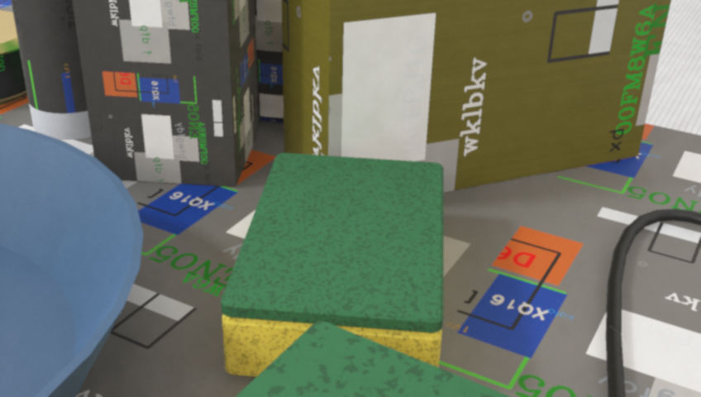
depth from camera for pixel [219, 62]
Answer in cm. Roughly is fine. Answer in JSON.
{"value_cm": 38}
Tell me how far it is between the sponge at [339, 259] and pixel [159, 230]. Answer in cm. Roughly is fine. Answer in JSON.
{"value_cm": 11}
Along the viewing direction, how far away is the sponge at [339, 259]? Answer in cm. Roughly is fine. Answer in JSON.
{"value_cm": 30}
Compared with pixel [531, 378], is pixel [9, 80] closer to the camera? Answer in JSON.
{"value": false}
What is the distance between the camera and pixel [468, 161]? Answer in cm. Roughly is fine. Answer in JSON.
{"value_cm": 40}
Of pixel [277, 31] and pixel [321, 369], which sits deeper in the scene? Answer in JSON.
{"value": "pixel [277, 31]"}
Can you estimate how far pixel [468, 161] is from pixel [277, 31]? Answer in cm. Roughly is fine. Answer in JSON.
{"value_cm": 12}
